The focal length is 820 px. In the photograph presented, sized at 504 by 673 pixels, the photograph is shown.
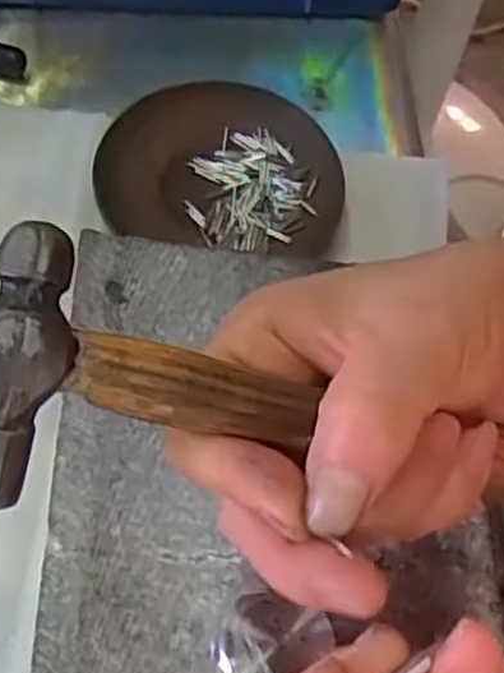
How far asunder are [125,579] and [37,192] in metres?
0.207

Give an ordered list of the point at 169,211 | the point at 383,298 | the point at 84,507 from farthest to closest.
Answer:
the point at 169,211 → the point at 84,507 → the point at 383,298

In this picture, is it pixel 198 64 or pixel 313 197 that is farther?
pixel 198 64

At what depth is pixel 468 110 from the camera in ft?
4.254

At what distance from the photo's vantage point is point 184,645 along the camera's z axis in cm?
25.3

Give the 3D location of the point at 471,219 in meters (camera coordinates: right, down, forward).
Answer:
(0.287, -0.153, 1.140)

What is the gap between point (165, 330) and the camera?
30.8 centimetres

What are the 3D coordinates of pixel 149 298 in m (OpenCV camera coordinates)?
(-0.039, -0.014, 0.313)

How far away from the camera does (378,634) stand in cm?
18.6

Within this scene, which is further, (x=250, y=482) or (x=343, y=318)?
(x=343, y=318)

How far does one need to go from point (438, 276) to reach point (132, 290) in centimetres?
13.2

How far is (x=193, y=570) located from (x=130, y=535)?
0.077 feet

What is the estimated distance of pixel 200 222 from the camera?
398 millimetres

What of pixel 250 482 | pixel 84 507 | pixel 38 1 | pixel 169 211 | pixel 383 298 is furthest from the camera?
pixel 38 1

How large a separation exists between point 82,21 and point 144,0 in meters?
0.037

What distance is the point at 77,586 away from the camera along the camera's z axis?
256 mm

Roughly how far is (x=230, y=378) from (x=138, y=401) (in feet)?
0.078

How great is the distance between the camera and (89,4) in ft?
1.475

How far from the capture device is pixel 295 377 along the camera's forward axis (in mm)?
218

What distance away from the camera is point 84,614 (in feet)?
0.829

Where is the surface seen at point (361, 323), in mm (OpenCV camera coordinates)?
(27, -3, 212)

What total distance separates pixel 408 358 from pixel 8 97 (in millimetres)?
316

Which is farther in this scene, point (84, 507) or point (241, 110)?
point (241, 110)
